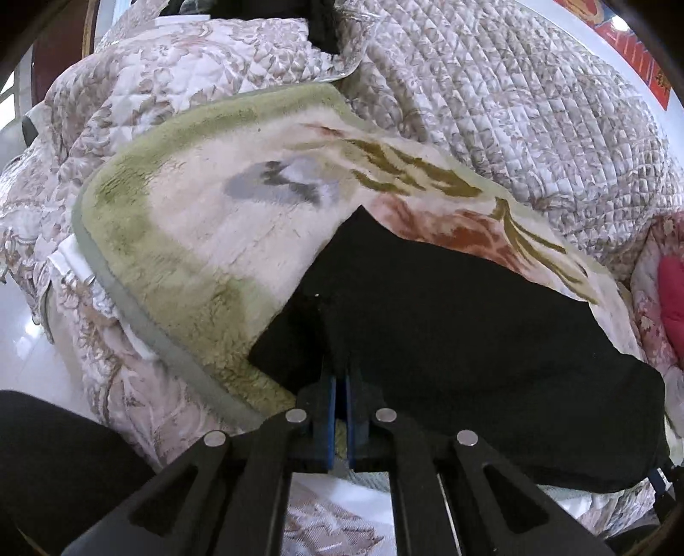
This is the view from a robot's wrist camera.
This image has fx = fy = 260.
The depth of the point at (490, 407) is 4.9 in.
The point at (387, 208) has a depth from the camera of 9.5 in.
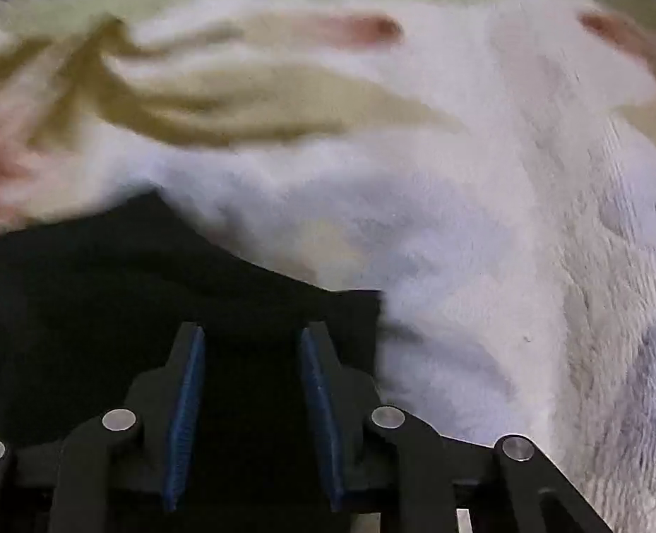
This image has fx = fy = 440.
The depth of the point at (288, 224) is 6.6 in.
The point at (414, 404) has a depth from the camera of 5.1 in.
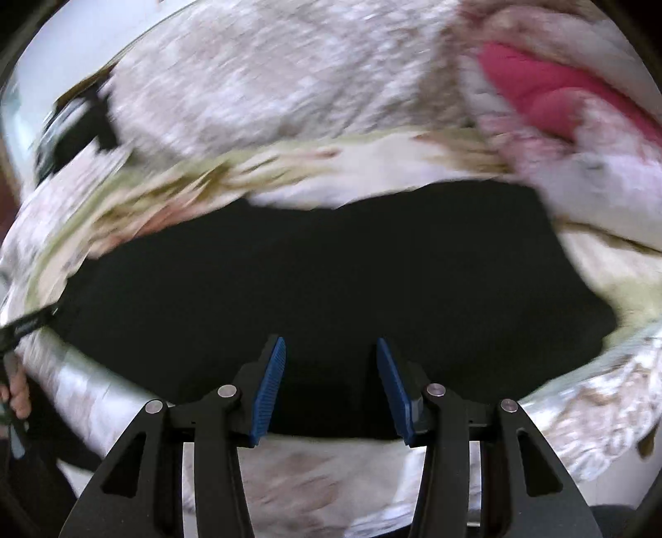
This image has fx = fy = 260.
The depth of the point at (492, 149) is 12.2 in.
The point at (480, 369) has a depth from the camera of 4.7 in.
